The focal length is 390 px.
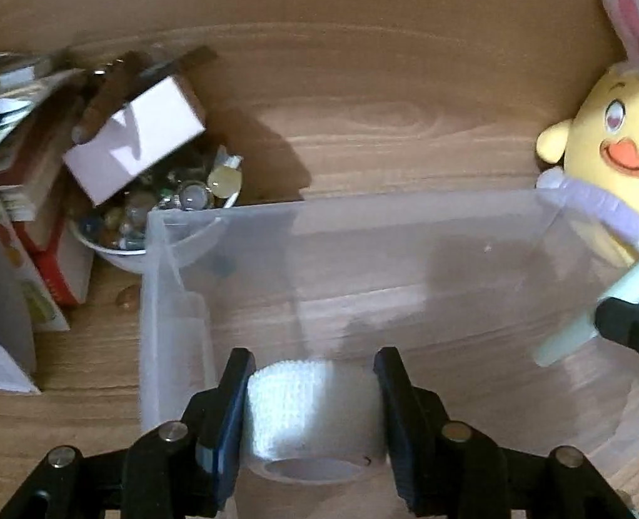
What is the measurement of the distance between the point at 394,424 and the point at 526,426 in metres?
0.15

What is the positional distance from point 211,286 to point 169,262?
4.2 cm

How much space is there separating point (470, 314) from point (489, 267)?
1.72 inches

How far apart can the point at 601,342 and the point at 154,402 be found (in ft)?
0.94

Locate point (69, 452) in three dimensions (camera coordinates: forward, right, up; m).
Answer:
(0.065, -0.056, -0.043)

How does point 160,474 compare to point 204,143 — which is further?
point 204,143

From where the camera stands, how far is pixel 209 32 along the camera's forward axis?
0.658ft

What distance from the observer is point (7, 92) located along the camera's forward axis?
0.12 meters

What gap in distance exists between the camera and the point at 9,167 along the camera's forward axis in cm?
12.4

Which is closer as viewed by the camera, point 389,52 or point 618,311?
point 618,311

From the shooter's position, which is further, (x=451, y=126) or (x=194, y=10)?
(x=451, y=126)

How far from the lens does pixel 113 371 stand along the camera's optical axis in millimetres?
188

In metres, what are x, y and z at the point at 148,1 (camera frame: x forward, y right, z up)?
(0.174, -0.101, 0.153)

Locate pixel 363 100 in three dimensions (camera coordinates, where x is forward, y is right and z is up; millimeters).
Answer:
(264, 32, 116)

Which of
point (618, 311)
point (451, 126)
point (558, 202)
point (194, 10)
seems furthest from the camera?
point (451, 126)

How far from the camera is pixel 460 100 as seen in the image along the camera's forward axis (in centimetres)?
27.8

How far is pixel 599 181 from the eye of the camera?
241mm

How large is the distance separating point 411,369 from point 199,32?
23.7cm

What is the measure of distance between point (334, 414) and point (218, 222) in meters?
0.11

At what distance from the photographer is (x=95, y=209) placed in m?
0.18

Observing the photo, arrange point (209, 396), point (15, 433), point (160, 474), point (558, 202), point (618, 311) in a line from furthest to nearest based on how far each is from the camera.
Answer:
point (558, 202)
point (15, 433)
point (618, 311)
point (209, 396)
point (160, 474)

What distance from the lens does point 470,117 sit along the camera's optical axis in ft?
0.96

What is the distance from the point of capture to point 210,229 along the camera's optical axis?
170 millimetres
